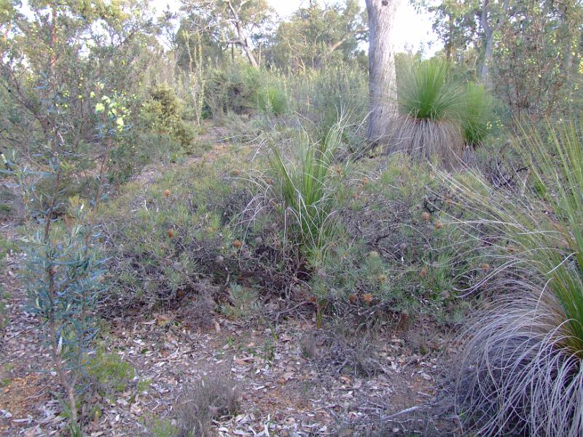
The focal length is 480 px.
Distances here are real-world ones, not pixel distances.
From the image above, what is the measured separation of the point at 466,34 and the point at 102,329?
2444 centimetres

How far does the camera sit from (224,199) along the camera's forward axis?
3.96 m

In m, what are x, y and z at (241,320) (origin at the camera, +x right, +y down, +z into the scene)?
(-0.36, 0.73, 3.41)

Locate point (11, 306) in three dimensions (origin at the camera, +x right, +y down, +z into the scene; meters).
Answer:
(-2.06, 0.65, 3.52)

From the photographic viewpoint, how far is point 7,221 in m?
5.27

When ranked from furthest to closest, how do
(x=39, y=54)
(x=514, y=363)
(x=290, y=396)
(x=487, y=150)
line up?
(x=487, y=150) > (x=39, y=54) > (x=290, y=396) > (x=514, y=363)

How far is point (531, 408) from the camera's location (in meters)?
1.92

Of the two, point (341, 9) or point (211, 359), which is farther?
point (341, 9)

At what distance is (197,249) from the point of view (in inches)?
132

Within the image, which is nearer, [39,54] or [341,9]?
[39,54]

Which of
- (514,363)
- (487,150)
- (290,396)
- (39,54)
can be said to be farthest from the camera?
(487,150)

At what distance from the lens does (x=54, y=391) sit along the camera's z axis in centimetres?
266

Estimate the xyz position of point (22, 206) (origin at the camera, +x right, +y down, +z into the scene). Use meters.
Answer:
(-2.76, -0.12, 4.91)

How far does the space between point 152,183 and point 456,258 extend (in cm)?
302

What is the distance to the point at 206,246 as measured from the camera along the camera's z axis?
3408mm

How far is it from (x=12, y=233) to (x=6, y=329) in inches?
74.4

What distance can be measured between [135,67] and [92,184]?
1.32 metres

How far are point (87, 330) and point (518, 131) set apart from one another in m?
4.64

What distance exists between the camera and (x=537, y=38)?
4.97 m

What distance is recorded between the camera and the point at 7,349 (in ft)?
10.1

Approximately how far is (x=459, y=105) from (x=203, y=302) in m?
4.69

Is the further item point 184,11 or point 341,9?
point 341,9

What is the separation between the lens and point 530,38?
5020 millimetres
